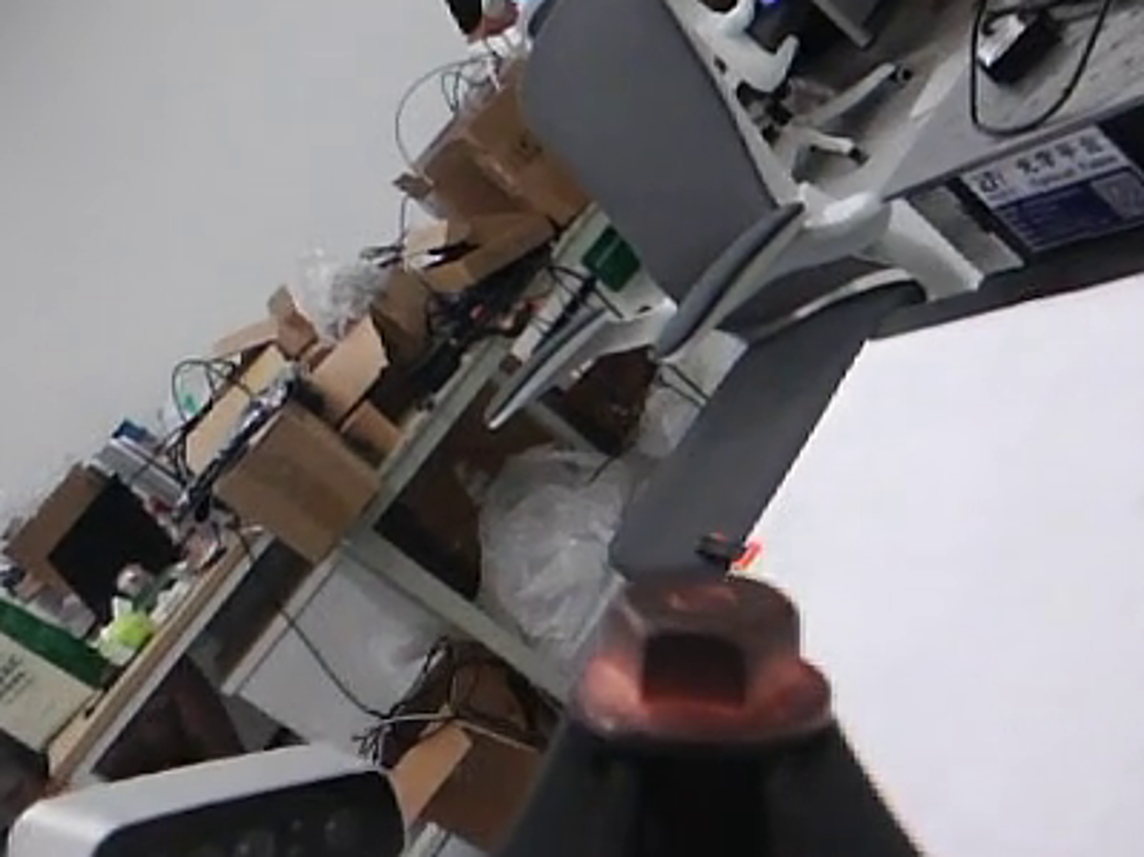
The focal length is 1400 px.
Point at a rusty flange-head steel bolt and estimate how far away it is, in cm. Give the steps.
Location: (698, 666)
Opposite edges: (589, 662), (807, 662)
Span in the image = 807 − 589 = 218 px
True span ≈ 1.7 cm
Depth = focal length × true span ÷ span in the image = 1400 × 1.7 ÷ 218 = 10.9 cm
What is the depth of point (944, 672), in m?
0.58
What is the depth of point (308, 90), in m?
3.62
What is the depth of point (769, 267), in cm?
140.9
